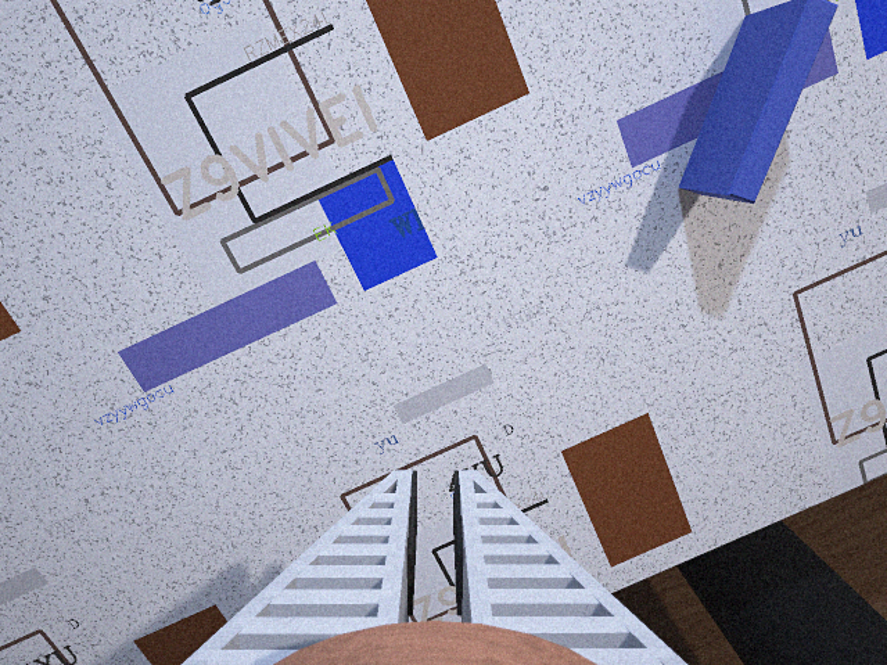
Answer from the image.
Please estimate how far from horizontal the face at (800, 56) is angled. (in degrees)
0
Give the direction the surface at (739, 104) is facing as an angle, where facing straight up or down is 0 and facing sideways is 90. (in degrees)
90
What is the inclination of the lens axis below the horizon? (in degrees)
72
